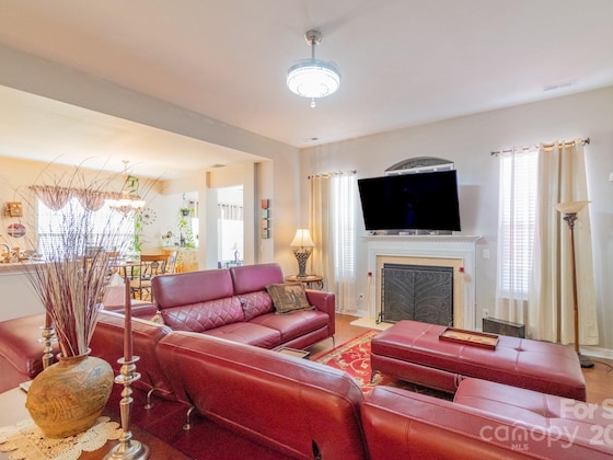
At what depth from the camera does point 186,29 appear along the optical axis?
239 centimetres

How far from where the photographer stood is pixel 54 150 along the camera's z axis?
196 inches

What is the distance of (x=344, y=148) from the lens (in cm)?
524

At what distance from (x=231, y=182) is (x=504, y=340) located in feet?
16.3

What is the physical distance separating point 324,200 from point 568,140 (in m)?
3.31

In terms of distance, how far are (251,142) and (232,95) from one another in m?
1.32

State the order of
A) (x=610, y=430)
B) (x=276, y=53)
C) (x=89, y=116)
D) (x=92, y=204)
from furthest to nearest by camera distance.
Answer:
(x=89, y=116) → (x=276, y=53) → (x=610, y=430) → (x=92, y=204)

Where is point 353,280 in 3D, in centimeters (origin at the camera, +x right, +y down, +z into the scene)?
(76, 82, 508)

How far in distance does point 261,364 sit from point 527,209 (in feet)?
12.6

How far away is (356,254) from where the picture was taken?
200 inches

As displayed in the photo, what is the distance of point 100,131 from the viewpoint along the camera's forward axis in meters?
3.91

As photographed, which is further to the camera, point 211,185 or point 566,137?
point 211,185

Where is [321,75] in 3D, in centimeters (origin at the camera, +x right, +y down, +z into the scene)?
(11, -114, 232)

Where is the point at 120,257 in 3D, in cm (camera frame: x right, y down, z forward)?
(-68, 10, 121)

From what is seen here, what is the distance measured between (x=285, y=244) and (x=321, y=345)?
6.88 feet

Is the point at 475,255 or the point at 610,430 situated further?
the point at 475,255

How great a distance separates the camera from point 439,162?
167 inches

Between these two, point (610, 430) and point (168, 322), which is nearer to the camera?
point (610, 430)

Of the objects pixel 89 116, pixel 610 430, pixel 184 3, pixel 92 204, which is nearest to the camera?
pixel 92 204

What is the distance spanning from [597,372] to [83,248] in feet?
13.5

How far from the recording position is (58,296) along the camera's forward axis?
103cm

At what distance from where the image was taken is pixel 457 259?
4053 millimetres

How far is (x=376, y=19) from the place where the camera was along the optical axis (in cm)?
224
